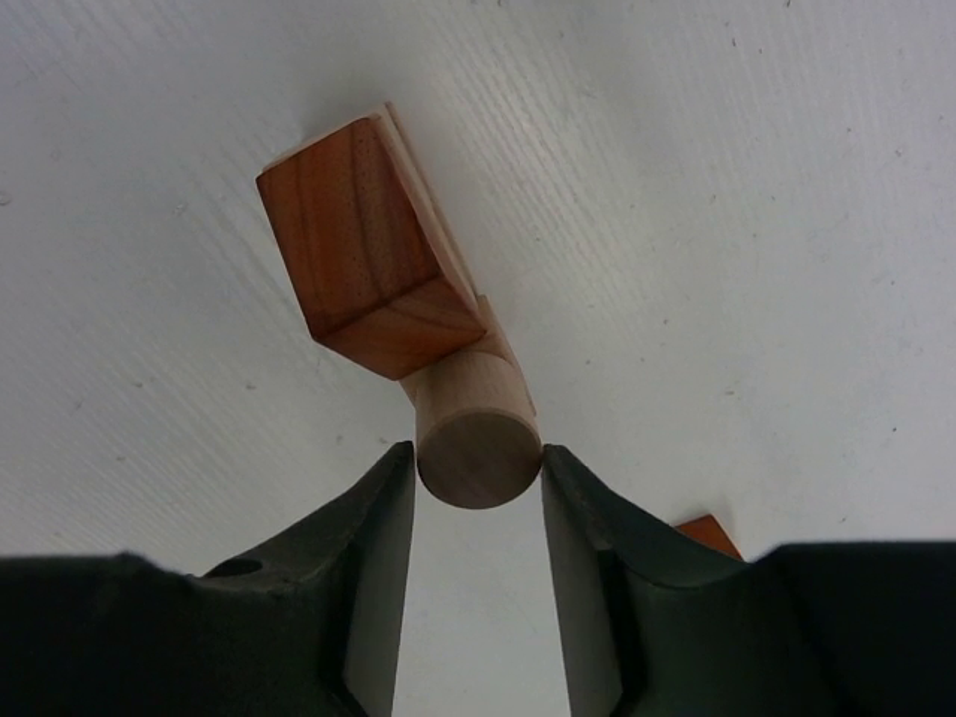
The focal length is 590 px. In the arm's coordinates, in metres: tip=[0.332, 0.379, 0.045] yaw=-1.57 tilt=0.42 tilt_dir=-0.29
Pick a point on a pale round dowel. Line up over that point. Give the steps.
Pale round dowel: pixel (480, 444)
Where the gripper would land: (484, 438)
Error right in the picture ≈ -0.002 m
Error up in the picture ≈ 0.008 m
Picture right, in the arm's axes = (cos(yaw), sin(yaw)) = (cos(-1.57), sin(-1.57)) = (0.001, -1.000)
Picture up, in the arm's axes = (-sin(yaw), cos(yaw)) = (1.000, 0.001)
Move = error right × picture right + error up × picture up = -0.002 × (0.001, -1.000) + 0.008 × (1.000, 0.001) = (0.008, 0.002) m
New position = tip + move = (0.332, 0.379) + (0.008, 0.002) = (0.340, 0.381) m
Distance to move = √(0.008² + 0.002²) = 0.008 m
Lined up to begin with (within 0.02 m)? 0.008 < 0.02, so yes
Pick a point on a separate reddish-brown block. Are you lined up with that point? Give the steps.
Separate reddish-brown block: pixel (380, 283)
Where the gripper would land: (484, 438)
Error right in the picture ≈ -0.022 m
Error up in the picture ≈ 0.046 m
Picture right, in the arm's axes = (cos(yaw), sin(yaw)) = (cos(-1.57), sin(-1.57)) = (0.001, -1.000)
Picture up, in the arm's axes = (-sin(yaw), cos(yaw)) = (1.000, 0.001)
Move = error right × picture right + error up × picture up = -0.022 × (0.001, -1.000) + 0.046 × (1.000, 0.001) = (0.046, 0.022) m
New position = tip + move = (0.332, 0.379) + (0.046, 0.022) = (0.378, 0.401) m
Distance to move = √(0.046² + 0.022²) = 0.051 m
Lined up (within 0.02 m)? 0.051 ≥ 0.02, so no
